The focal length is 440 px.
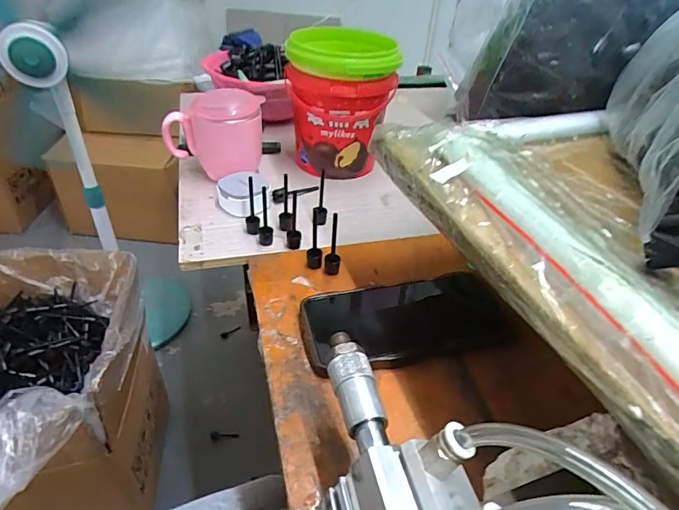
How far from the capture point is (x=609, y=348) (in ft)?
0.568

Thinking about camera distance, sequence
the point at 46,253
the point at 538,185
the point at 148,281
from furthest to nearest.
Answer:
the point at 148,281 → the point at 46,253 → the point at 538,185

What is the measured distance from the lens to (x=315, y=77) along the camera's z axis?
483 mm

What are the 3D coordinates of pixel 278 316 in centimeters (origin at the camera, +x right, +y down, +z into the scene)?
(-5.1, 5.1, 36.8)

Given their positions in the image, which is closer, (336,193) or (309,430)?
(309,430)

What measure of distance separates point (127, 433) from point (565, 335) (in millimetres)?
819

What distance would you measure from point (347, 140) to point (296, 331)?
0.869 feet

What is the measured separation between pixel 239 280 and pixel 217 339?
245 millimetres

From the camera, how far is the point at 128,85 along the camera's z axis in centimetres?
134.4

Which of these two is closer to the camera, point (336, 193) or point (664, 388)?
point (664, 388)

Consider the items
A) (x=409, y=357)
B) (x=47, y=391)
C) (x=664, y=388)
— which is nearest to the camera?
(x=664, y=388)

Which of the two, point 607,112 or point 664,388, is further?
point 607,112

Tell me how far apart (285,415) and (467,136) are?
22.9 cm

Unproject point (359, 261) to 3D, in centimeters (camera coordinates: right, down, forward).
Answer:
(2.0, 0.6, 42.9)

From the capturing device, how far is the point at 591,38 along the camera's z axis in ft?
1.214

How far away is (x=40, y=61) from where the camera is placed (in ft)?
2.548

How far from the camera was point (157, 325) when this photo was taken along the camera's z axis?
4.012ft

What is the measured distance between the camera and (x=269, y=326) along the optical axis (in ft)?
1.172

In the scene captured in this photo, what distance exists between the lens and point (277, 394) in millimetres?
309

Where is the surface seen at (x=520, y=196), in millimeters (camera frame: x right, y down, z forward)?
(102, -33, 249)

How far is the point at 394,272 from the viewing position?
0.429m

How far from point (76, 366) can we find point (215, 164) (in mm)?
455

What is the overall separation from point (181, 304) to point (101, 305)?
509 mm
